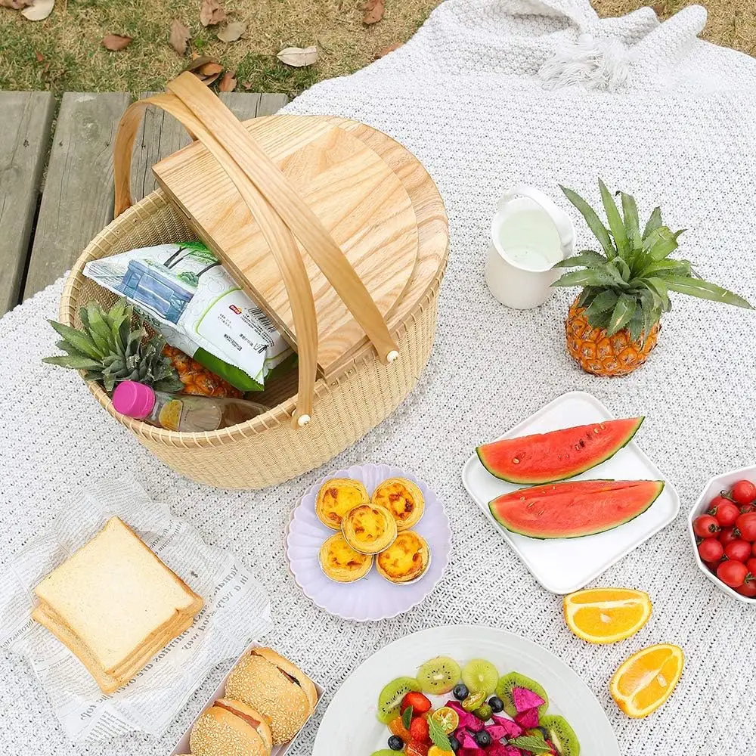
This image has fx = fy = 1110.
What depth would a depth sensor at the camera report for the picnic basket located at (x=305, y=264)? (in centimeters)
~99.9 cm
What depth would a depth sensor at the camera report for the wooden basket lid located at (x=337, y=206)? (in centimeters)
~103.3 cm
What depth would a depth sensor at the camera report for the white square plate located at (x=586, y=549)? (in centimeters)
~112.0 cm
